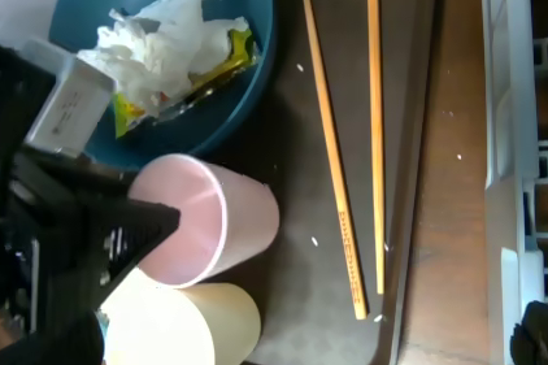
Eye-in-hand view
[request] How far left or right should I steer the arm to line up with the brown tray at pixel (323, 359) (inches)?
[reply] right by 0.6 in
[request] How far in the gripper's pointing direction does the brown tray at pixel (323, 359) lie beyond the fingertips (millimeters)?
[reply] ~144 mm
